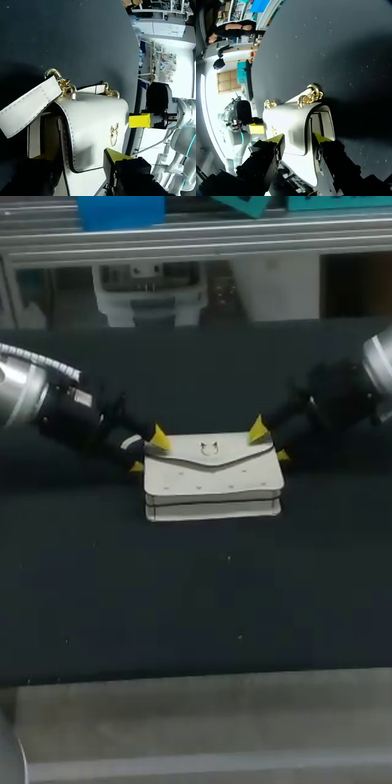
The bag at (92,124) and the surface at (156,23) sit about four hundred centimetres from each other.
The scene depth at the bag at (92,124) is twelve centimetres.
The Euclidean distance from the surface at (3,51) to the surface at (123,104) measures twenty centimetres.
